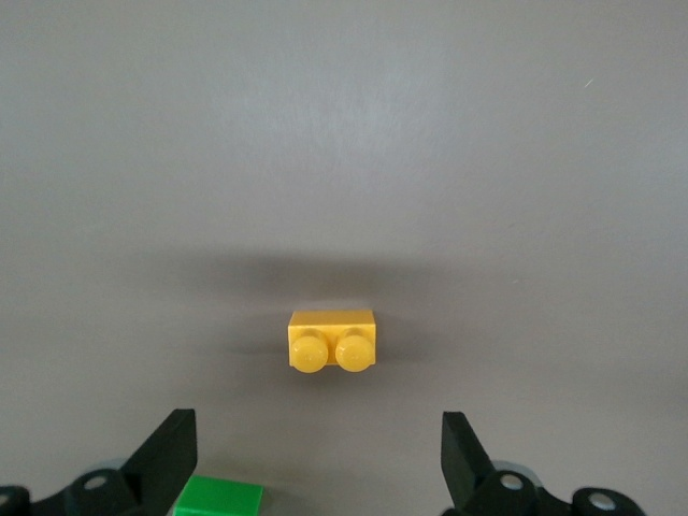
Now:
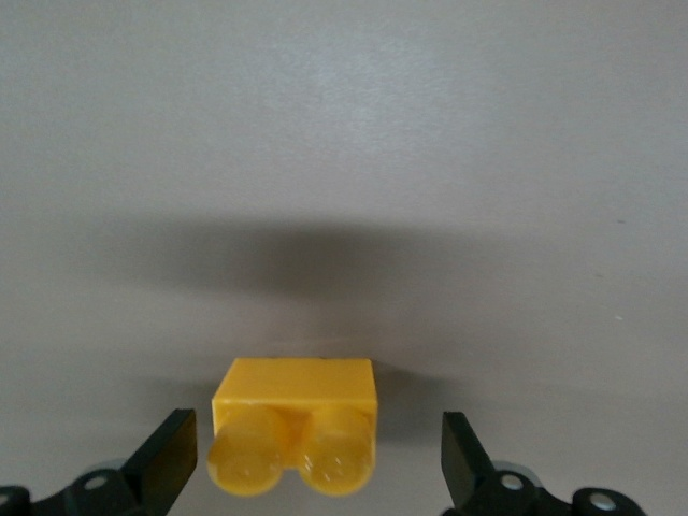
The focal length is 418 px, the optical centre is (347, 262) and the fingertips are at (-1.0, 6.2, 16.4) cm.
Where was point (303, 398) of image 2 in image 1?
[335, 324]
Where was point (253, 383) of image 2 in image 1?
[306, 320]
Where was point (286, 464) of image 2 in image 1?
[327, 360]
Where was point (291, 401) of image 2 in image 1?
[328, 326]
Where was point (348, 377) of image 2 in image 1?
[359, 317]
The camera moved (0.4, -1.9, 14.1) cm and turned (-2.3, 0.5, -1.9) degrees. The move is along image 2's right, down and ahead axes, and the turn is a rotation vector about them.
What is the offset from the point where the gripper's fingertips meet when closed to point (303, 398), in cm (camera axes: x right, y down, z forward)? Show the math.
Match in image 1: (335, 324)
Lens distortion: small
Without the rotation = (335, 324) rotated by (2.3, -0.5, 1.9) degrees = (330, 306)
Disparity in y = 306 − 398 = -92 px
Pixels from centre = 306 − 262 = 44 px
Depth = (focal length × move down − pixels from centre × move ahead) ÷ disparity = (418 × (-1.9) − 44 × 14.1) ÷ (-92) = (-794.2 − 620.4) ÷ (-92) = -1414.6 ÷ (-92) = 15.4 cm
Right of the camera = (x − centre x) × depth ÷ focal length = (303 − 347) × 15.4 ÷ 418 = -1.6 cm
Down from the camera = (y − centre y) × depth ÷ focal length = (398 − 262) × 15.4 ÷ 418 = 5.0 cm
Offset = (right, down, depth) − fingertips = (-1.6, 5.0, 15.4) − (-1.0, 6.2, 16.4) = (-0.6, -1.2, -1.0) cm
Would the fingertips close on that exact spot? maybe
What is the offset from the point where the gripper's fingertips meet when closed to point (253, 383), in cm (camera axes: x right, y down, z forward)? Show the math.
Match in image 1: (306, 320)
Lens distortion: small
Without the rotation = (306, 320) rotated by (2.3, -0.5, 1.9) degrees = (301, 302)
Disparity in y = 302 − 383 = -81 px
Pixels from centre = 302 − 262 = 40 px
Depth = (focal length × move down − pixels from centre × move ahead) ÷ disparity = (418 × (-1.9) − 40 × 14.1) ÷ (-81) = (-794.2 − 564) ÷ (-81) = -1358.2 ÷ (-81) = 16.8 cm
Right of the camera = (x − centre x) × depth ÷ focal length = (253 − 347) × 16.8 ÷ 418 = -3.8 cm
Down from the camera = (y − centre y) × depth ÷ focal length = (383 − 262) × 16.8 ÷ 418 = 4.9 cm
Offset = (right, down, depth) − fingertips = (-3.8, 4.9, 16.8) − (-1.0, 6.2, 16.4) = (-2.8, -1.3, 0.4) cm
Would the fingertips close on that exact spot? maybe
